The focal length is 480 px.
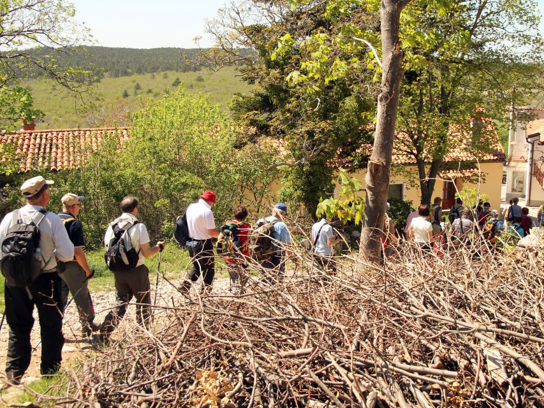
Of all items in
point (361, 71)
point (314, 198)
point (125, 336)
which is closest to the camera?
point (125, 336)

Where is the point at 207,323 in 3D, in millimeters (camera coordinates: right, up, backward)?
(-418, -776, -3115)

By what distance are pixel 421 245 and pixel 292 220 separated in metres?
2.54

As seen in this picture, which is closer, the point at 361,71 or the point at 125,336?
the point at 125,336

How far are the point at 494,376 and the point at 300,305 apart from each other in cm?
130

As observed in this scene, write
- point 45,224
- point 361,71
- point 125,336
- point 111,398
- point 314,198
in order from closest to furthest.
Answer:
point 111,398, point 125,336, point 45,224, point 361,71, point 314,198

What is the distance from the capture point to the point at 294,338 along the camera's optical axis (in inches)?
116

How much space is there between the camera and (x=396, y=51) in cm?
450

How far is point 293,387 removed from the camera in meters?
2.61

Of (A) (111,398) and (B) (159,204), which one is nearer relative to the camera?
(A) (111,398)

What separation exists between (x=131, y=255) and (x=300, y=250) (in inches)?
90.0

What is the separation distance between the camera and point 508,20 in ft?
54.9

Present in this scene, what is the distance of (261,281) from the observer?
352 centimetres

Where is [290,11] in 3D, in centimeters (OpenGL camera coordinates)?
(67, 693, -1726)

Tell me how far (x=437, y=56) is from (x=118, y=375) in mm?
15037

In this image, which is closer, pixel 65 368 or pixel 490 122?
pixel 65 368

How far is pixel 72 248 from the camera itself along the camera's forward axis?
4567 mm

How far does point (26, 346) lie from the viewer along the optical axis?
442 cm

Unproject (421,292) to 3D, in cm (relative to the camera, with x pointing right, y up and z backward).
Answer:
(101, -60, -323)

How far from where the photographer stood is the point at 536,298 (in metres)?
3.09

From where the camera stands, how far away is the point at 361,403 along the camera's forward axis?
93.9 inches

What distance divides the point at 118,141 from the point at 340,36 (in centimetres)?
1039

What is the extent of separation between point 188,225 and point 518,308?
14.0 feet
